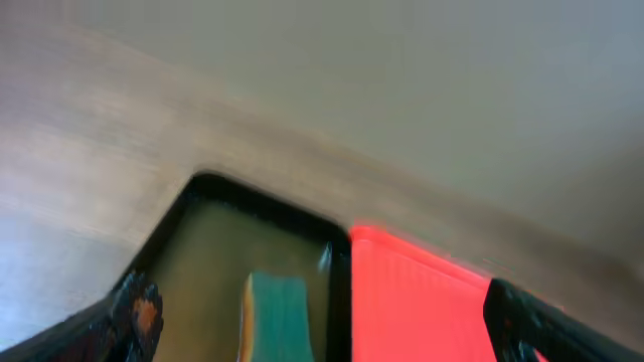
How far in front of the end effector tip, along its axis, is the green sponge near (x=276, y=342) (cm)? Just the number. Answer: 10.2
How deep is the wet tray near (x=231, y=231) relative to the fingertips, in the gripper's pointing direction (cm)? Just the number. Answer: 22.0
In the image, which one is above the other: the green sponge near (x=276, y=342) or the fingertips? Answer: The fingertips
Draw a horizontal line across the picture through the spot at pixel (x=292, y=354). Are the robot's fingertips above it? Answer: Yes
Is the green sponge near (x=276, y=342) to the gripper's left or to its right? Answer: left
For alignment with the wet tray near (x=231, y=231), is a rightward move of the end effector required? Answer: No
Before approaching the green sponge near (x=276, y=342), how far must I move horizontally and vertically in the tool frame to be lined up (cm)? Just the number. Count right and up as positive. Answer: -3.6, -15.1
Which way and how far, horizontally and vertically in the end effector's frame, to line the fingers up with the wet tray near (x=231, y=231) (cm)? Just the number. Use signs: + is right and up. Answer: -9.8, -13.0
